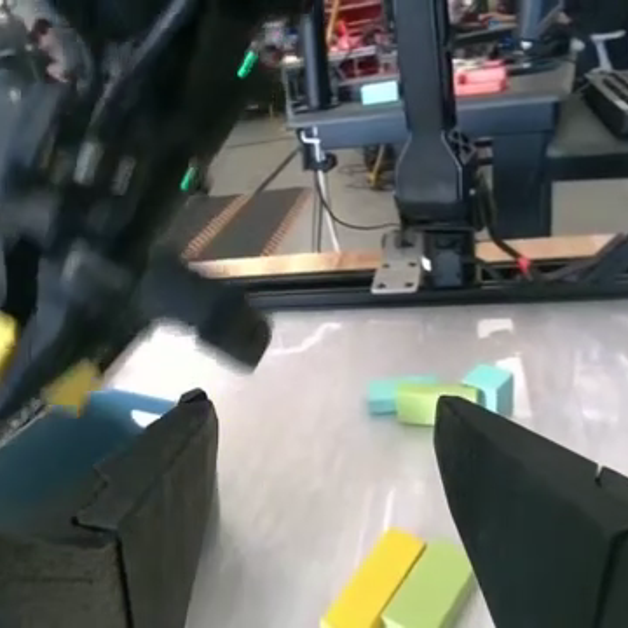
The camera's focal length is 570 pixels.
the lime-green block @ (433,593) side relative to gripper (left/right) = right
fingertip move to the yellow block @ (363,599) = right by 4 cm, down by 20 cm, forward by 14 cm
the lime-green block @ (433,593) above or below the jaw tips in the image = below
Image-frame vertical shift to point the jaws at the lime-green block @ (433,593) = down
